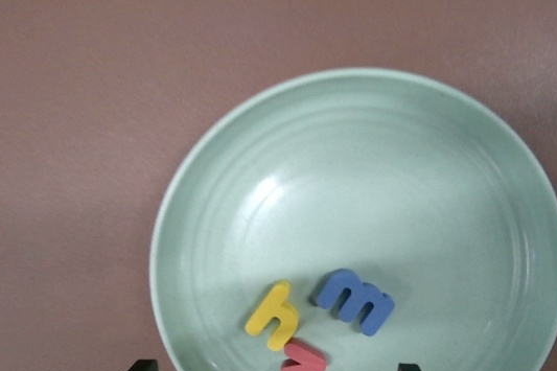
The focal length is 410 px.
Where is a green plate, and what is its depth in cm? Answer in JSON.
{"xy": [385, 163], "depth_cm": 20.3}
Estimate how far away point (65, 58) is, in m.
0.205
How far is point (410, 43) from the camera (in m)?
0.198
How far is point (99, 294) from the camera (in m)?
0.227
